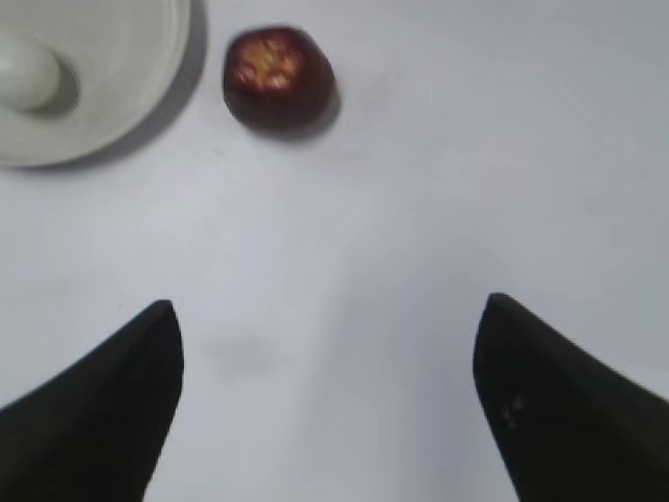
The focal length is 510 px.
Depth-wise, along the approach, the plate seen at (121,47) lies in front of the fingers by 24 cm.
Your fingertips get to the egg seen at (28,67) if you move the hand 17 cm left, 4 cm up and 21 cm forward.
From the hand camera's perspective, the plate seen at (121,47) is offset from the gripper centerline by 4 cm up.
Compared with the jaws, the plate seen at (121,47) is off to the left.
